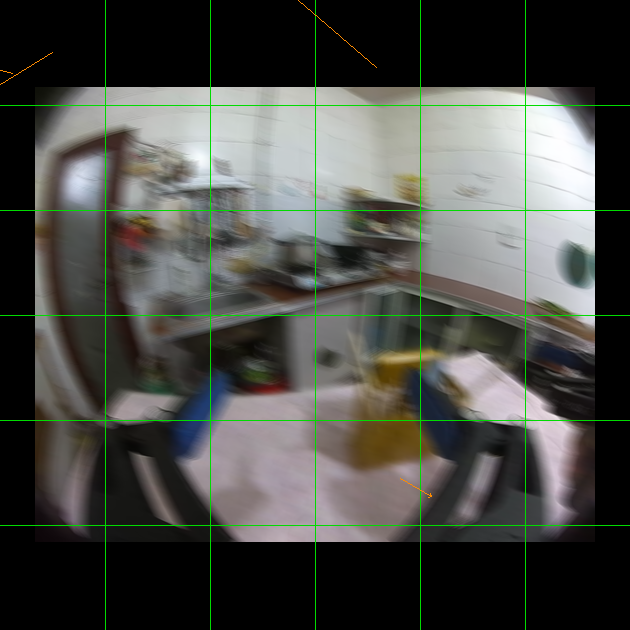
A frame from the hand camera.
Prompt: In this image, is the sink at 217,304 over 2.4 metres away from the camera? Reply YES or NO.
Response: NO

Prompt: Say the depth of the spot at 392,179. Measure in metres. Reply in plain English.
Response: It's 1.83 metres away.

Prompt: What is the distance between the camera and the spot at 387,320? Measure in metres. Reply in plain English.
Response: Close to 1.58 metres.

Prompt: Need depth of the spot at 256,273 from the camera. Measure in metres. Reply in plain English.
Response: I'd estimate 1.33 metres.

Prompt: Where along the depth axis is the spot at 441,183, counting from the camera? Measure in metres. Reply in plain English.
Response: About 1.45 metres from the camera.

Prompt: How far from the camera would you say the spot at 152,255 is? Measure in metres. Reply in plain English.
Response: It's about 0.97 metres away.

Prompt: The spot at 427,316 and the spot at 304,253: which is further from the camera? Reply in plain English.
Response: I think the spot at 427,316.

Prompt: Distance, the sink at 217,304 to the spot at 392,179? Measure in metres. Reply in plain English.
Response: My estimate is 2.01 metres.

